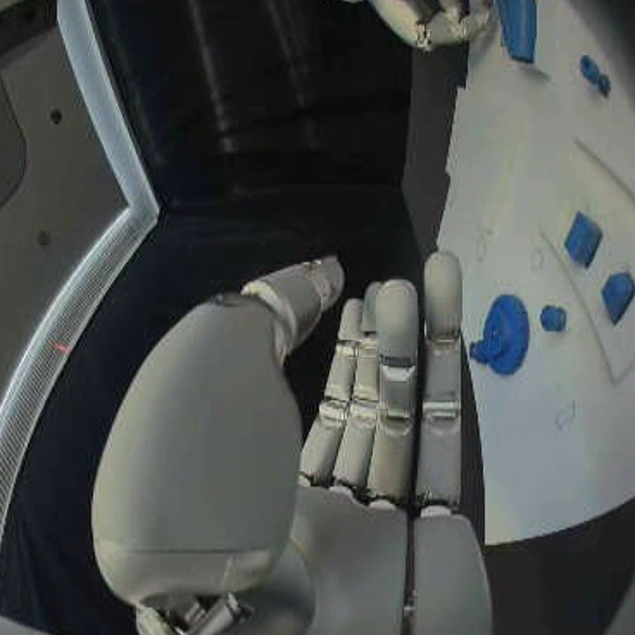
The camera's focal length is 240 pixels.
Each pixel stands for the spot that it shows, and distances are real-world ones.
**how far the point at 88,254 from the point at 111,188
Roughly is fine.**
Estimated: 14 inches.

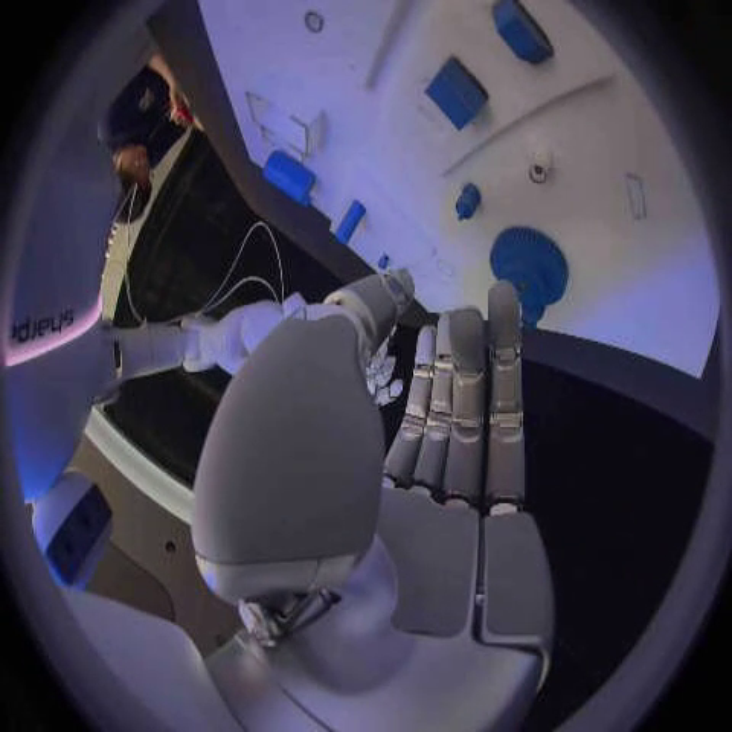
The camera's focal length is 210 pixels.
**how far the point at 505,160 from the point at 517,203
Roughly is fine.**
Estimated: 1 inch.

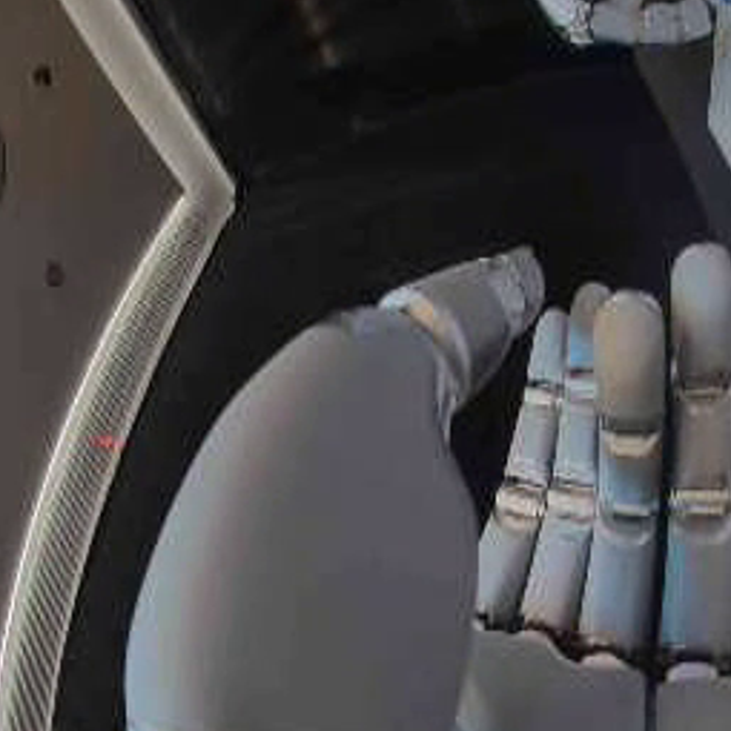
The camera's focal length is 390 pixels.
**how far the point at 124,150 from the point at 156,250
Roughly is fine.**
Estimated: 13 inches.

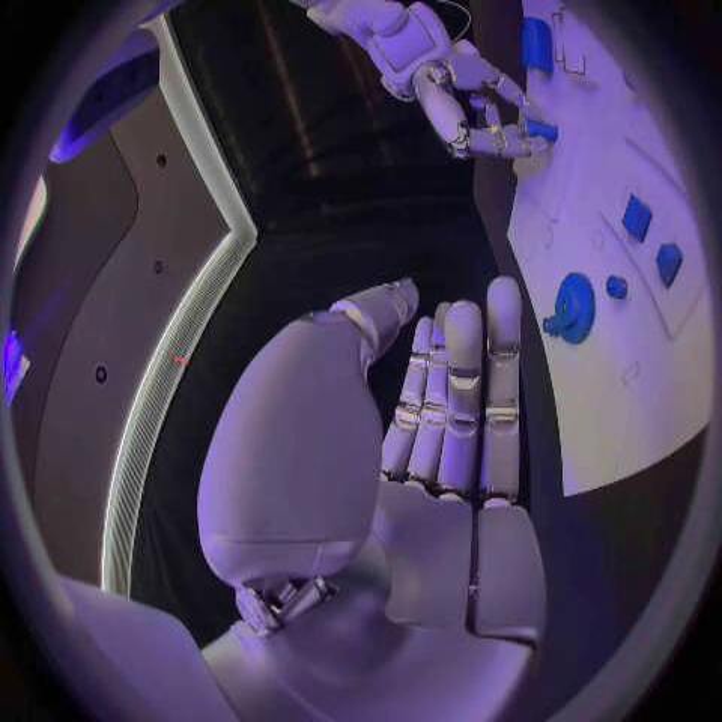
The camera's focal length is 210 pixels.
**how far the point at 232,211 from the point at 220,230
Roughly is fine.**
Estimated: 6 inches.

